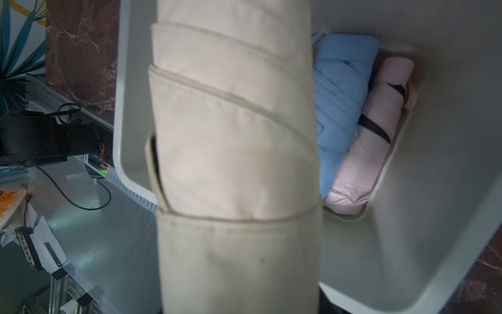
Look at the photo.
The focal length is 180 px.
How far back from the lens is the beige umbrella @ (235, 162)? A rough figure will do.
Estimated at 2in.

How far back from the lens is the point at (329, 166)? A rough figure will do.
Estimated at 7in.

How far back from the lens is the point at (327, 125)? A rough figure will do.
Estimated at 7in.

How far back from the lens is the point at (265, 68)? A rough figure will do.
Estimated at 2in.

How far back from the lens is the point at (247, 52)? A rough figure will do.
Estimated at 2in.

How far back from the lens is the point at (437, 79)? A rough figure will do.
Estimated at 6in.

